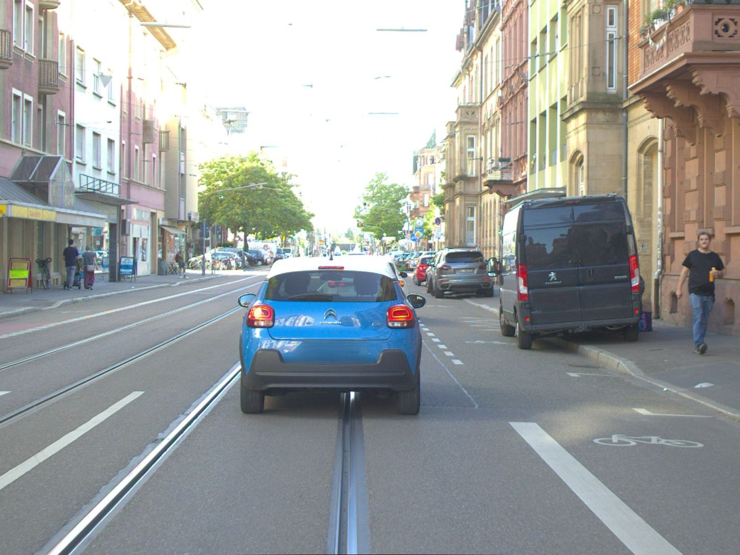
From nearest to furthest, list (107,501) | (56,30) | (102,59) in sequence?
(107,501)
(56,30)
(102,59)

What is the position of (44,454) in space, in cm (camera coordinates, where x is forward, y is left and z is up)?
(1182, 243, -131)

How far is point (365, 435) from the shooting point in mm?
13820

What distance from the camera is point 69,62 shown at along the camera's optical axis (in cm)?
5764

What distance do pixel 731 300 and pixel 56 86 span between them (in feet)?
115

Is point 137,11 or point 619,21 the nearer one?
point 619,21

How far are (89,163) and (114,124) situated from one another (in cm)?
665

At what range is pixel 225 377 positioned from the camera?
19211 millimetres

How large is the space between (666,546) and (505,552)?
3.01 feet

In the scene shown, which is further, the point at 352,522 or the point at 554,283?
the point at 554,283

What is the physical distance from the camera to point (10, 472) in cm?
1087

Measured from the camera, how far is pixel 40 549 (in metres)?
8.27

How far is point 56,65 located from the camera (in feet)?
188

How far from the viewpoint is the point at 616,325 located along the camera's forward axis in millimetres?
26224

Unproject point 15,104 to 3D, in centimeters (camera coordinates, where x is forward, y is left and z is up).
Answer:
(5102, 1144, 554)

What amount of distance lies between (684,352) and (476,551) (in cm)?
1575

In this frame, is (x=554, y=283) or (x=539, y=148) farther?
(x=539, y=148)

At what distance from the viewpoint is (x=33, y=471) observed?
10.8 metres

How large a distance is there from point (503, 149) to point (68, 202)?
102 feet

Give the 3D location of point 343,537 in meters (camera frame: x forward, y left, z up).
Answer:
(8.56, 0.14, -1.40)

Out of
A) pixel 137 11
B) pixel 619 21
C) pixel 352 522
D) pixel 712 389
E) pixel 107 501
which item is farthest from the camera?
pixel 137 11

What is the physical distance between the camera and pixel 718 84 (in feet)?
84.6

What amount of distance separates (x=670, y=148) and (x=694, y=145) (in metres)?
3.97
